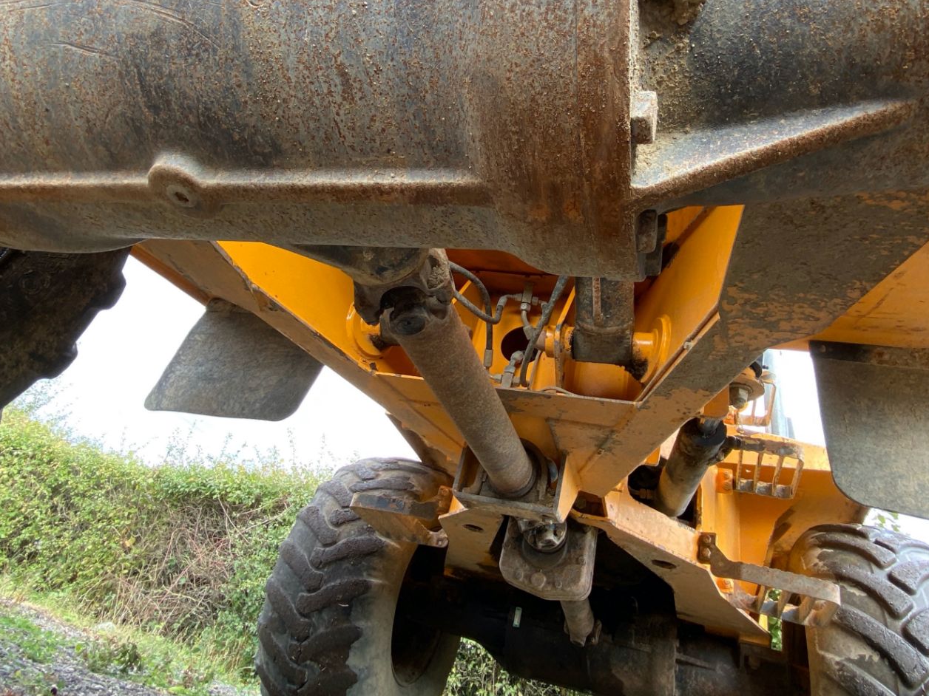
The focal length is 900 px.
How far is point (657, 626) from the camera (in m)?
3.849
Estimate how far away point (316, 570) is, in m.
4.050
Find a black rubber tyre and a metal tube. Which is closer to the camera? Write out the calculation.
Black rubber tyre: at (353, 618), depth ≈ 392.9 cm
Metal tube: at (463, 391), depth ≈ 220.2 cm
Compare the depths: 220.2 < 392.9
Closer: metal tube
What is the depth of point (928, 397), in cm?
272.0
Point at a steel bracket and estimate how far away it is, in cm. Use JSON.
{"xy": [787, 585], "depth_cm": 317.1}
